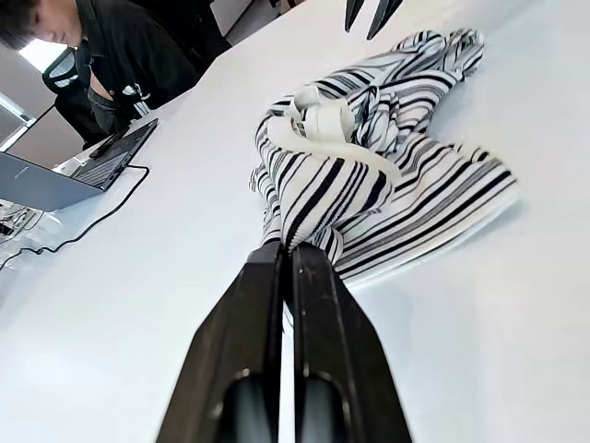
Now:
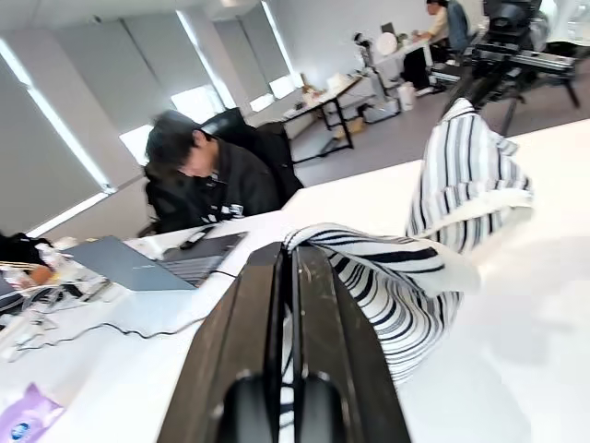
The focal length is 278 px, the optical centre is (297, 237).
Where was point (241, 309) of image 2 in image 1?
on the gripper
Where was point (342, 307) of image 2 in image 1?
on the gripper
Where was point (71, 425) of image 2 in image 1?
out of view
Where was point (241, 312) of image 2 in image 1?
on the gripper
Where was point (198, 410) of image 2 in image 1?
on the gripper
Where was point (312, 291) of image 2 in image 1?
on the gripper
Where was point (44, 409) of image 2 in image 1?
out of view
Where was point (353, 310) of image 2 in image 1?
on the gripper
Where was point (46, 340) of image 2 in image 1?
out of view
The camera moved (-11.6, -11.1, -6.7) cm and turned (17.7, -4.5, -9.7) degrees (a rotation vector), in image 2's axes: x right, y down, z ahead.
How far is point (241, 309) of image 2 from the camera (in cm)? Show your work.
Same point in image 1: it moves with the camera, so can't triangulate
Estimated depth ≈ 6.3 cm
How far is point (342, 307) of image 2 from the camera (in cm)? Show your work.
Same point in image 1: it moves with the camera, so can't triangulate
Estimated depth ≈ 6.4 cm
